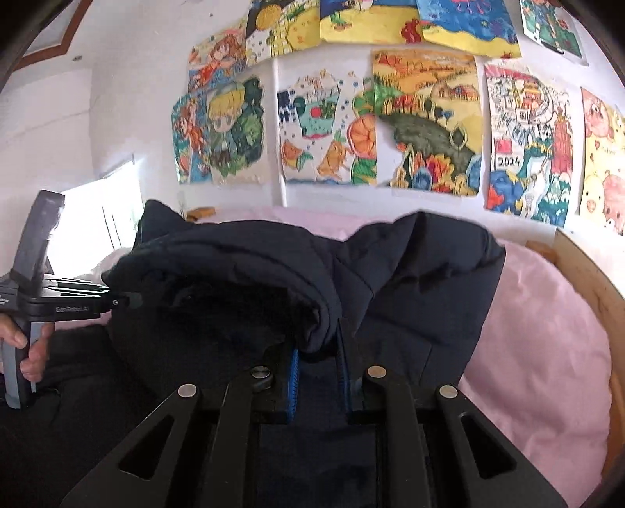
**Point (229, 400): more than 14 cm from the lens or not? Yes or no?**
No

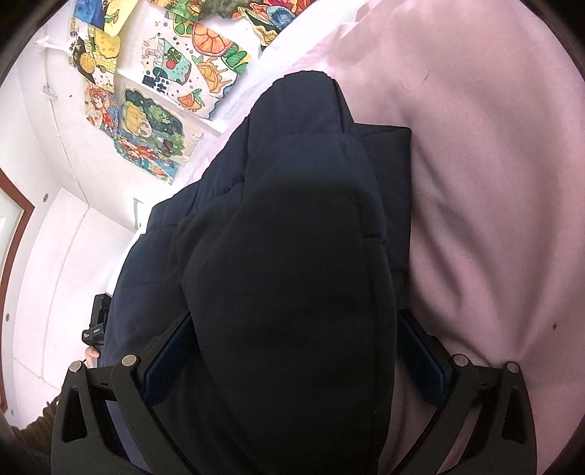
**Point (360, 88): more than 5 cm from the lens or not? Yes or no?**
Yes

